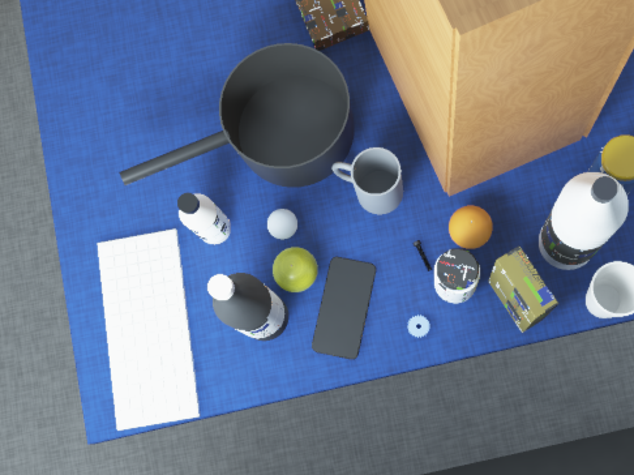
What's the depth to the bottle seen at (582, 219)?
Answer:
3.6 feet
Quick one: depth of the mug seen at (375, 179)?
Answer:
4.6 feet
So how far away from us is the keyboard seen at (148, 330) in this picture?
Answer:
4.6 feet
